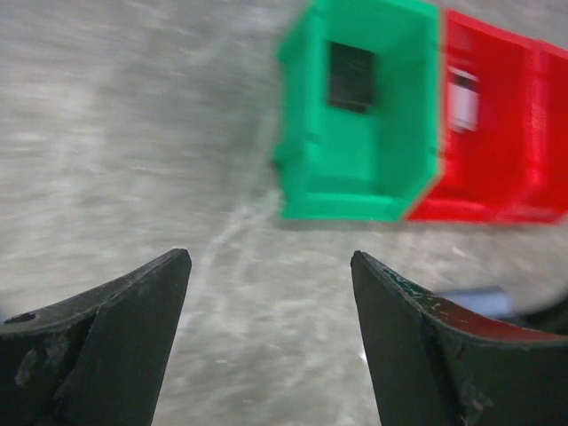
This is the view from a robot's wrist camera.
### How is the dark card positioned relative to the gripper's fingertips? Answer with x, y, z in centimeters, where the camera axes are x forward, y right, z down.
[18.5, 6.4, -15.3]

